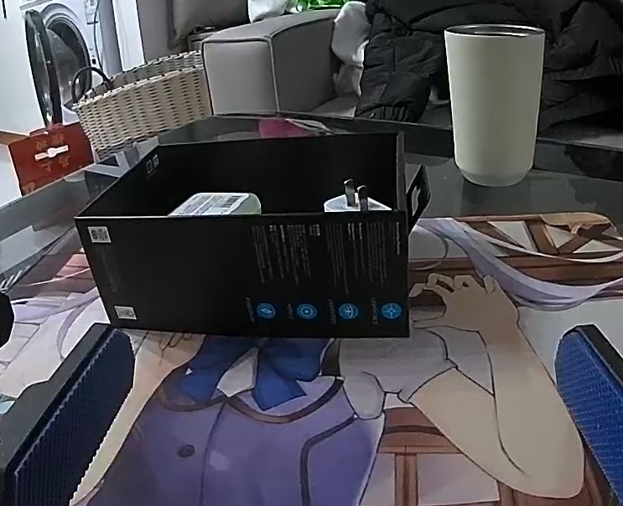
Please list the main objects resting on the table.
A black box, a pale cup and an illustrated mat.

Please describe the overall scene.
The photo shows an indoor living space with a table covered partly by a mat bearing an anime-style illustration. A black box holding some white items and a pale cup rest on the table, while blue-padded gripper fingers appear at the lower edges. A sofa, a woven basket and a washing machine are visible in the background.

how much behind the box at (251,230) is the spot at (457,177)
approximately 194 mm

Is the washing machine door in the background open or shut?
It is open.

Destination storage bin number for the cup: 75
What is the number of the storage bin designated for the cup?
The designated storage bin is number 75.

